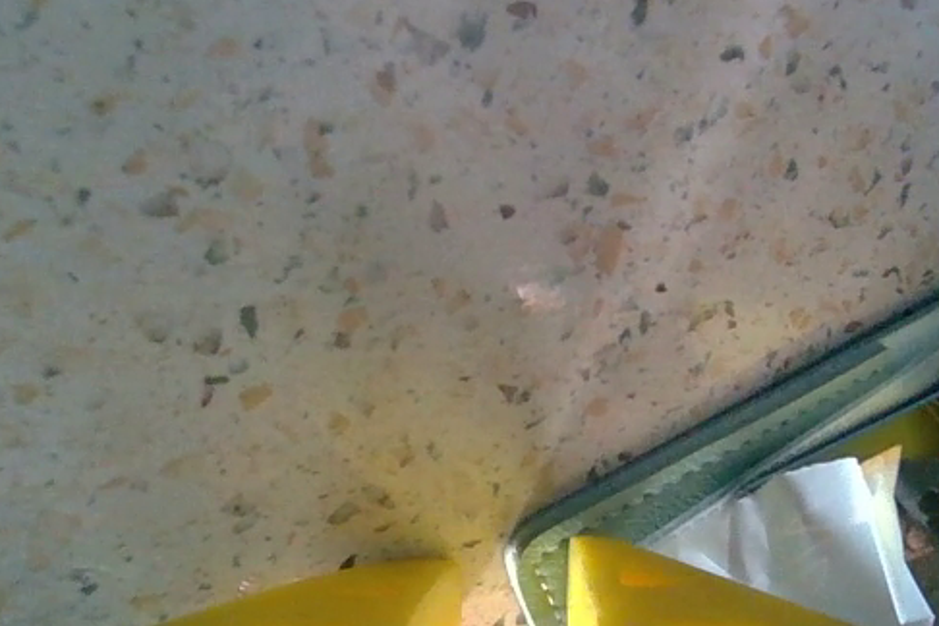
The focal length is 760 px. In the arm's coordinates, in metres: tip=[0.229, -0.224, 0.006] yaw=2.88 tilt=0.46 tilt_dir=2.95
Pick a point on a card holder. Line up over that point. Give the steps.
Card holder: at (744, 424)
Going straight down, the gripper lands at: (502, 572)
Gap right in the picture ≈ 0.033 m
Gap up in the picture ≈ 0.013 m
Picture right, in the arm's axes = (cos(yaw), sin(yaw)) = (cos(2.88), sin(2.88)) = (-0.966, 0.259)
Picture up, in the arm's axes = (-sin(yaw), cos(yaw)) = (-0.259, -0.966)
Move = gap right · picture right + gap up · picture up = 0.033 · (-0.966, 0.259) + 0.013 · (-0.259, -0.966) = (-0.035, -0.004) m
Target = tip + move = (0.229, -0.224) + (-0.035, -0.004) = (0.194, -0.228) m
Length of the move = √((-0.035)² + (-0.004)²) = 0.035 m
Lined up before moving (within 0.02 m)? 0.035 ≥ 0.02, so no
